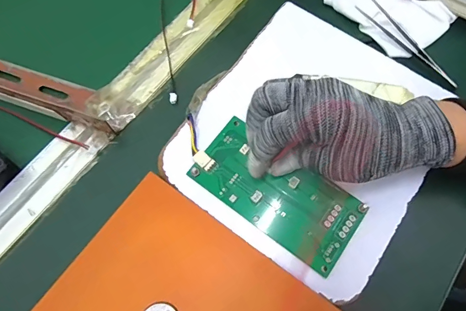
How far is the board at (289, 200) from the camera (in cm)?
28.8
